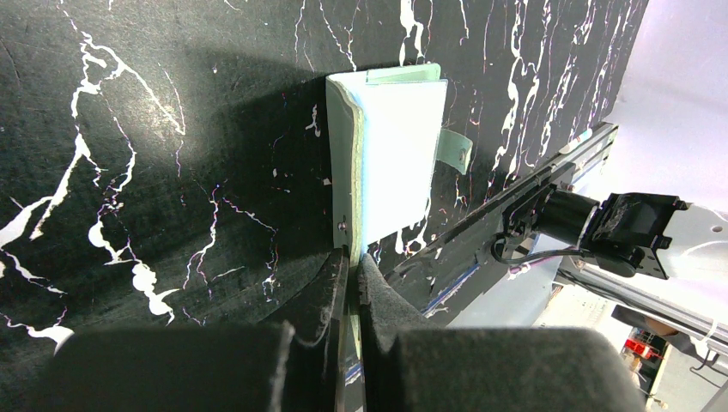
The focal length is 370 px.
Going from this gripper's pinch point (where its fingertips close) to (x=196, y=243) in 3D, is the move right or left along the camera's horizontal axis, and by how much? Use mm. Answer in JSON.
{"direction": "left", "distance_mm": 67}

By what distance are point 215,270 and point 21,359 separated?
7.1 centimetres

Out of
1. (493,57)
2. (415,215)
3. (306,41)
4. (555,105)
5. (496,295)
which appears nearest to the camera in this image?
(306,41)

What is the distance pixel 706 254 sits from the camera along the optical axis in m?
0.337

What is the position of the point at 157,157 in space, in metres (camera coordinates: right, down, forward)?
(-0.074, -0.019, 0.136)

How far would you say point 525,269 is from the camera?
55.5 centimetres

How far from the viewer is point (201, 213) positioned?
157 mm

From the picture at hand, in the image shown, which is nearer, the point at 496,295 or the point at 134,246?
the point at 134,246

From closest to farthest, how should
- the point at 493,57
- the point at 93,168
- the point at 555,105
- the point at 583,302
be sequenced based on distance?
the point at 93,168, the point at 493,57, the point at 555,105, the point at 583,302

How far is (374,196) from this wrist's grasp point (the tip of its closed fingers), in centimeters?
6.6

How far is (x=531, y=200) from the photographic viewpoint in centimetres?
44.2

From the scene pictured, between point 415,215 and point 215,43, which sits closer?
point 215,43

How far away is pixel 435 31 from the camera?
0.220 meters

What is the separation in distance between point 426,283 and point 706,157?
0.536 meters

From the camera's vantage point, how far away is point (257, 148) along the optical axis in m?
0.164

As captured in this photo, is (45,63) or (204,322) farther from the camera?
(204,322)

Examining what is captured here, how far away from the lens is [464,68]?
25.4 centimetres

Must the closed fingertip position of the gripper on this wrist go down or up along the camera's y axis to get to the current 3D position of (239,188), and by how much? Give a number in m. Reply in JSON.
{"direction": "up", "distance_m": 0.027}

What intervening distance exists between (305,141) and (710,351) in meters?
0.836

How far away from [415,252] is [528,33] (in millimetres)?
202

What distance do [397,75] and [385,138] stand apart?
0.122 ft

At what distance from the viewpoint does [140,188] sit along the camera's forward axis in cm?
13.6

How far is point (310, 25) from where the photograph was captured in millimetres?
160

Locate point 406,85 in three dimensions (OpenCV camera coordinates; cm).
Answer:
(2.6, -6.5, 19.3)

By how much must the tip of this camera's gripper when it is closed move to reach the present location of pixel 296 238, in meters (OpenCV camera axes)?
(-0.031, -0.002, 0.052)

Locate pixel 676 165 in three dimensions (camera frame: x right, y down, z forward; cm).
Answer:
(51.2, -7.2, 58.9)
